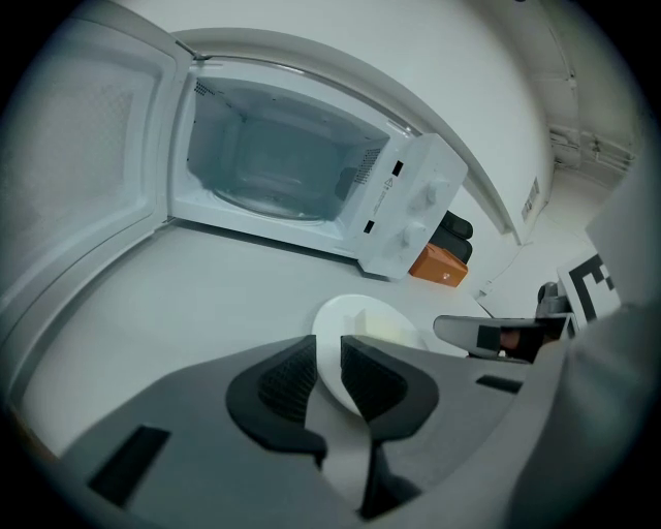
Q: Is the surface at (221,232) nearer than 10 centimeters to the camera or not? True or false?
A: false
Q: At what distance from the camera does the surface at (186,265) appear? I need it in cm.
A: approx. 14.9 centimeters
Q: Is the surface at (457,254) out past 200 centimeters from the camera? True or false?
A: false
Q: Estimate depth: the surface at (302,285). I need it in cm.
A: approx. 20.6 centimeters
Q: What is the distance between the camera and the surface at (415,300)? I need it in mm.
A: approx. 291 millimeters
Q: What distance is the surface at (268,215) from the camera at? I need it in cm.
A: approx. 23.1 centimeters
